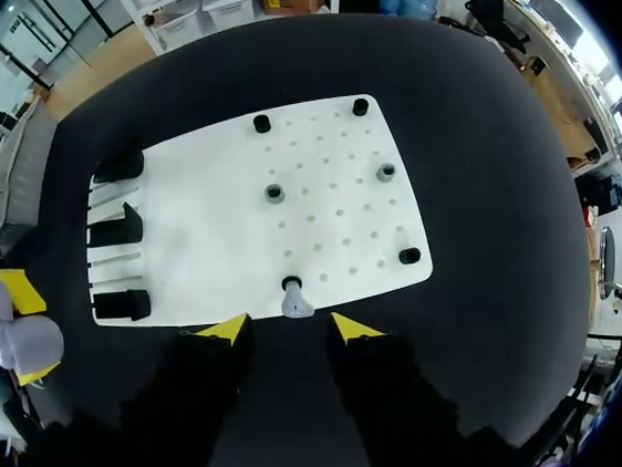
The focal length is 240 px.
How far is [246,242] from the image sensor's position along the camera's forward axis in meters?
0.154

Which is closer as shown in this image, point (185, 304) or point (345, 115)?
point (185, 304)

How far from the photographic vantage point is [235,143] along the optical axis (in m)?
0.167

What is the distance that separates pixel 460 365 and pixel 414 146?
18.8 centimetres

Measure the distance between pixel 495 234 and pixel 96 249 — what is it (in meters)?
0.364

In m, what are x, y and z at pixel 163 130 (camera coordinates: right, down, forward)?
(-0.142, -0.102, 0.179)

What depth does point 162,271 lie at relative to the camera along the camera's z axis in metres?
0.149

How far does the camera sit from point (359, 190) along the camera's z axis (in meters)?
0.160

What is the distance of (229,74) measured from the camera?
188 millimetres

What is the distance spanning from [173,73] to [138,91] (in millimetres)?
53

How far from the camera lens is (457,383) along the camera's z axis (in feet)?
0.460

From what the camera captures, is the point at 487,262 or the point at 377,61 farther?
the point at 377,61

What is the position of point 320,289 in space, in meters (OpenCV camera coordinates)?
(0.006, 0.036, 0.149)

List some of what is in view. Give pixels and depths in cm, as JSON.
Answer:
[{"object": "small grey earbud", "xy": [294, 298], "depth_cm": 11.9}]

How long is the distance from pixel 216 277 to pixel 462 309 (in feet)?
0.615

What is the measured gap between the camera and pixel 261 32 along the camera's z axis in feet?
0.663

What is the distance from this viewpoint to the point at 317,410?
0.139 m
